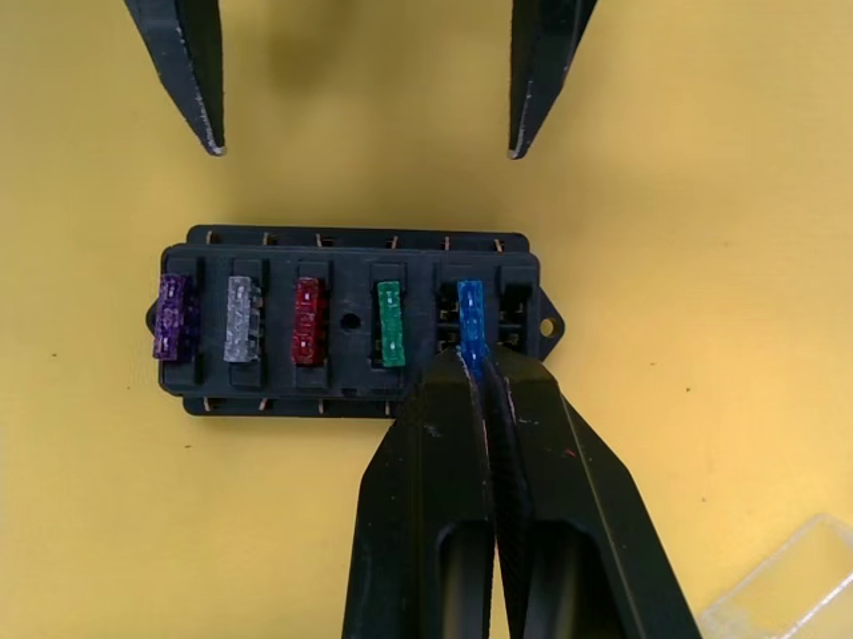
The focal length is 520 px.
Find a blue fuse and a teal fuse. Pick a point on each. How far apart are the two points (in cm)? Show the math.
Blue fuse: at (472, 316), depth ≈ 10.4 cm
Teal fuse: at (387, 289), depth ≈ 11.7 cm
Gap in the image plane ≈ 1.9 cm
Depth gap = 11.7 - 10.4 = 1.3 cm
Total distance = sqrt(gap in the image plane^2 + depth gap^2) = sqrt(1.9^2 + 1.3^2) = 2.3 cm
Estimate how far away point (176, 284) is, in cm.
11.6
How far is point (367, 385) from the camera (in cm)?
12.2
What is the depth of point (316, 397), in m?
0.12
